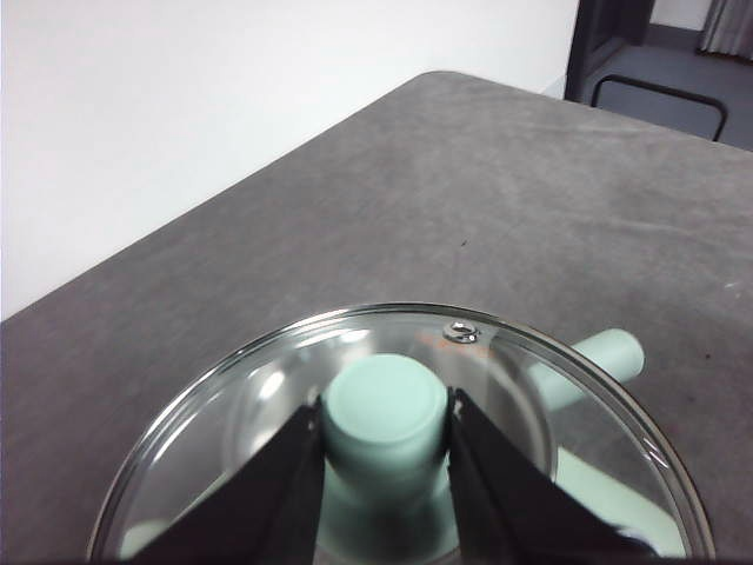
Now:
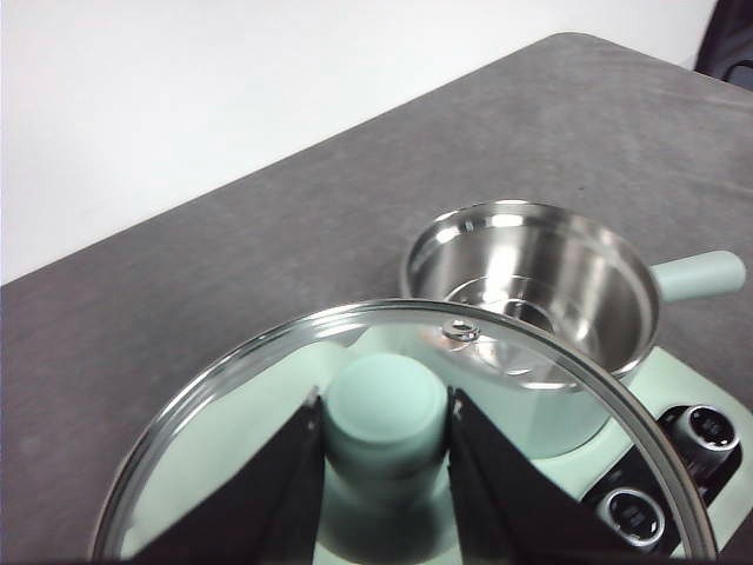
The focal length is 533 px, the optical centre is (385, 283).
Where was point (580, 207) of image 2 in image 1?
[464, 266]
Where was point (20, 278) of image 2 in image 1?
out of view
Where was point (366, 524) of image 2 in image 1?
moved
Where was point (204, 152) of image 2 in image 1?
[10, 262]
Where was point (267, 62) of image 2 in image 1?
[78, 147]
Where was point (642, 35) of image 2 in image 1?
[510, 64]
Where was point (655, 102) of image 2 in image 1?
[528, 138]
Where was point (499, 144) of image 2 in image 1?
[372, 202]
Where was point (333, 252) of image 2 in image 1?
[184, 365]
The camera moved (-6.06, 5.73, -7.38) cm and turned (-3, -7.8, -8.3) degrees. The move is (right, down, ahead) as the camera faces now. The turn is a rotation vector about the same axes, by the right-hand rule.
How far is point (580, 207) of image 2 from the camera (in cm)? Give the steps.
Same point in image 1: (464, 266)
Lens distortion: small
With the camera's turn undone = (464, 266) rotated by (3, 7.8, 8.3) degrees = (544, 254)
Disparity in y = 254 - 207 = 47 px
Pixels from centre = 254 - 283 = -29 px
Depth = (focal length * move down - pixels from centre * move ahead) / disparity = (533 * 5.73 - (-29) * (-7.38)) / 47 = (3054.09 - 214.02) / 47 = 2840.07 / 47 = 60.4 cm
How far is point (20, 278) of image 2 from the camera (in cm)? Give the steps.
Same point in image 1: out of view, so can't triangulate
Depth by eye ~ 54.3 cm
